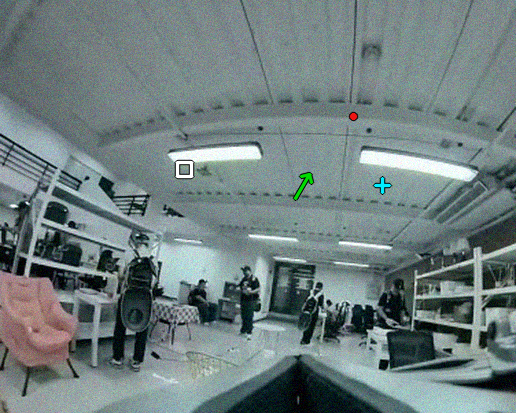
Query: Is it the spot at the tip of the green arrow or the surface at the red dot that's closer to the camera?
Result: the surface at the red dot
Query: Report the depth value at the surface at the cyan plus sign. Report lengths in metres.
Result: 2.84 meters
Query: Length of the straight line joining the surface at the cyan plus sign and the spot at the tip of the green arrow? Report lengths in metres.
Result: 1.12 meters
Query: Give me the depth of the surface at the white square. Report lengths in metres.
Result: 3.72 meters
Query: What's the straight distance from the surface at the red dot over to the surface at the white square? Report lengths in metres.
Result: 2.89 meters
